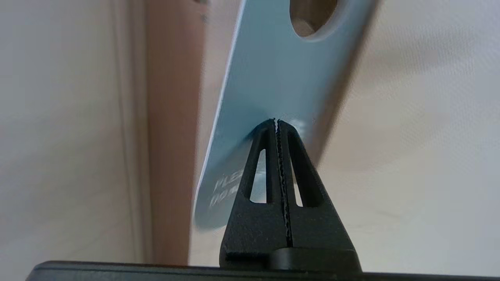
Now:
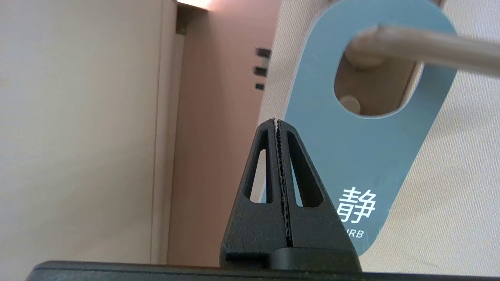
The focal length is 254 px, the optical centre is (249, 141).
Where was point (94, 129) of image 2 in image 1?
[43, 88]
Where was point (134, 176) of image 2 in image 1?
[102, 140]
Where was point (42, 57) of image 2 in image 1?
out of view
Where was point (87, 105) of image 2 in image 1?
[28, 60]
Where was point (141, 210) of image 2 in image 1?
[115, 174]
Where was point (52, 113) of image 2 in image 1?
out of view
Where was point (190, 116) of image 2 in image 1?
[157, 72]
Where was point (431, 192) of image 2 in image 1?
[401, 141]
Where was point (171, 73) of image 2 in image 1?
[129, 22]
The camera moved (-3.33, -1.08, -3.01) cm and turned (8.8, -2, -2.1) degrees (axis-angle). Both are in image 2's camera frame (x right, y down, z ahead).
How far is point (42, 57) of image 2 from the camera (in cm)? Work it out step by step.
Same point in image 1: out of view, so can't triangulate
Depth by eye: about 34.3 cm
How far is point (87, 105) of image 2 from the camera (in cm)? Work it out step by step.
Same point in image 1: (28, 60)
Lens distortion: small
With the camera's turn undone = (28, 60) rotated by (-8.8, 2, 2.1) degrees = (53, 96)
Disparity in x = 53 - 87 = -34 px
Pixels from centre = 53 - 249 = -196 px
Depth = (focal length * move right - pixels from centre * move ahead) / disparity = (254 * (-3.33) - (-196) * (-3.01)) / (-34) = (-845.82 - 589.96) / (-34) = -1435.78 / (-34) = 42.2 cm
